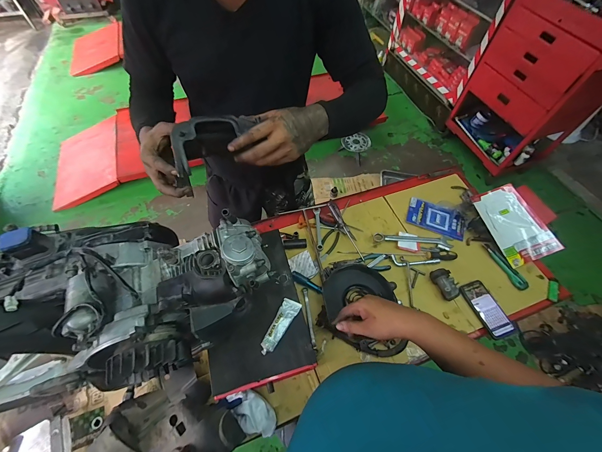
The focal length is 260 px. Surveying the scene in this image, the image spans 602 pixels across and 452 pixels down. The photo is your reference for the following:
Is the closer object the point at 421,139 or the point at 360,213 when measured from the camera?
the point at 360,213

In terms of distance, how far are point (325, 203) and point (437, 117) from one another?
1841 mm

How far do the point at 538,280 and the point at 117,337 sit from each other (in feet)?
3.754

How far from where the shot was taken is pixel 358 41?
56.4 centimetres

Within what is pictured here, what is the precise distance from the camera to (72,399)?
2.182 feet

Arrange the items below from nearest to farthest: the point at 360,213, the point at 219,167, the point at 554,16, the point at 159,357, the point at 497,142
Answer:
1. the point at 159,357
2. the point at 219,167
3. the point at 360,213
4. the point at 554,16
5. the point at 497,142

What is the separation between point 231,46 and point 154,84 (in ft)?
0.658

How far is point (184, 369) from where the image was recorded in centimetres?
65.0

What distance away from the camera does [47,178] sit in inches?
76.18

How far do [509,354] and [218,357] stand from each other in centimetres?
154.0

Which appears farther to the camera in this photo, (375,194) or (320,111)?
(375,194)

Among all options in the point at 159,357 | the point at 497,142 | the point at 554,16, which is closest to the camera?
the point at 159,357

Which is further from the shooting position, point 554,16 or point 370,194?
point 554,16

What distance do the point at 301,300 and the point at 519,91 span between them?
1818 millimetres

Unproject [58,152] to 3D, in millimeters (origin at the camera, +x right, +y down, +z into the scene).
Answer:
(-1905, -574, 2063)

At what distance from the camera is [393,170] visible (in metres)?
1.972

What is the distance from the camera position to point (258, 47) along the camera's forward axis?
21.56 inches

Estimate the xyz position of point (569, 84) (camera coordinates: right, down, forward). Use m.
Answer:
(1.342, -0.709, 1.313)

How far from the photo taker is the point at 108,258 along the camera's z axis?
458mm

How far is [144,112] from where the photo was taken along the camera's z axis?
0.621 meters

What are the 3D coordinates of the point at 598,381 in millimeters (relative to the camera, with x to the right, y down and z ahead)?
(1446, 757, 1279)

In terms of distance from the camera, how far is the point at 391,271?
0.861 m

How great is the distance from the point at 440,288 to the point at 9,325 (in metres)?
0.973
